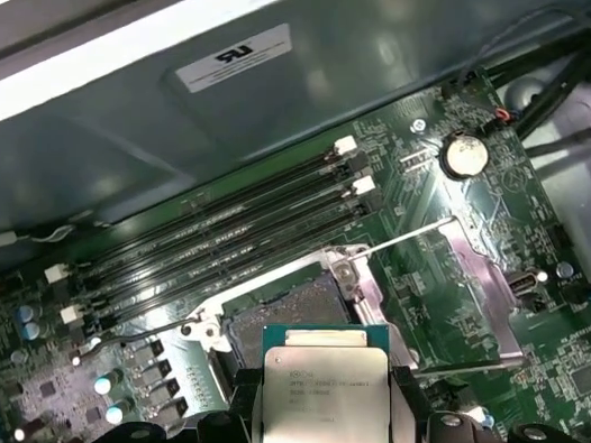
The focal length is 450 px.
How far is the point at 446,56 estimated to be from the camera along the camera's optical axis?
0.631 ft

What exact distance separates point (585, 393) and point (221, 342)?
0.177 metres

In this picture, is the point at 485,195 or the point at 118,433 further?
the point at 485,195

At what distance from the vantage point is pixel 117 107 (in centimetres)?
11.2

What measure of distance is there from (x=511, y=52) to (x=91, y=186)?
0.212m

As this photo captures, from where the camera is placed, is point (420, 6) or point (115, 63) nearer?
point (115, 63)

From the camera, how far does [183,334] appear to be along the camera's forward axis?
219 millimetres

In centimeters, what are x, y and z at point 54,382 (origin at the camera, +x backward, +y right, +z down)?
(-22.0, -11.9, 8.0)

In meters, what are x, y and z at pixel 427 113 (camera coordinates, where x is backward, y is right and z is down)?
(-0.222, 0.066, -0.054)

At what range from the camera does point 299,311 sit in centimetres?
21.6

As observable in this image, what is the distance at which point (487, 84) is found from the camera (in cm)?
22.2

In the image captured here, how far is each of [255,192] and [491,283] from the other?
0.374ft

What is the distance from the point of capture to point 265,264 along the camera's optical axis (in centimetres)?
21.9

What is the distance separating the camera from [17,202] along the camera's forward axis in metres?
0.150

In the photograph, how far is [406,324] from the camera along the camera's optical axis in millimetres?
217

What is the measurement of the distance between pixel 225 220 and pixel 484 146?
0.131 meters

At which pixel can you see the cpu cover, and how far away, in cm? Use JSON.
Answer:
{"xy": [471, 360], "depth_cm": 21.5}

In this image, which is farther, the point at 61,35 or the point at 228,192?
the point at 228,192
